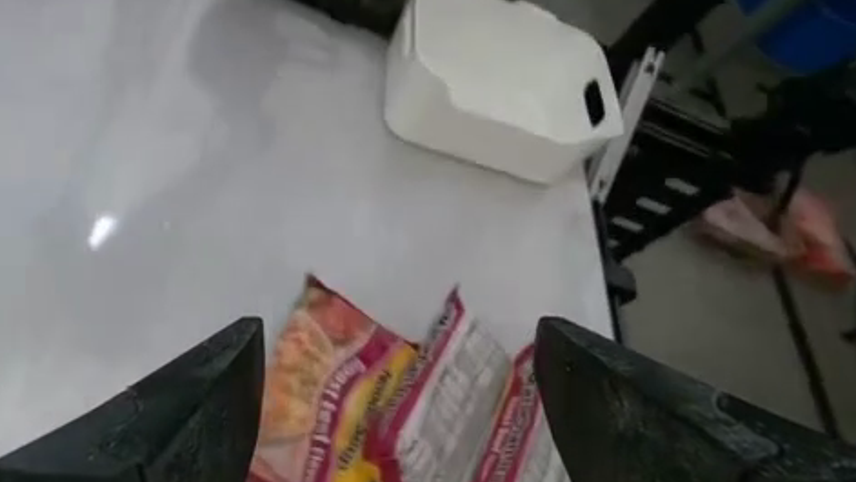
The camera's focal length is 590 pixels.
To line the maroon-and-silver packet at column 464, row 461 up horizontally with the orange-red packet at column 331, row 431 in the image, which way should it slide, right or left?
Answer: left
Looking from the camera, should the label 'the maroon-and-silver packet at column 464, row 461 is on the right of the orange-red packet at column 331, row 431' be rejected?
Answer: no
